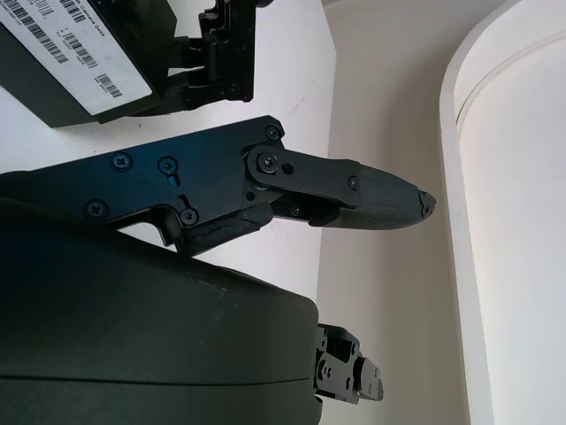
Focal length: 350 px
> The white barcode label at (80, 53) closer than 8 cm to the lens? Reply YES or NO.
NO
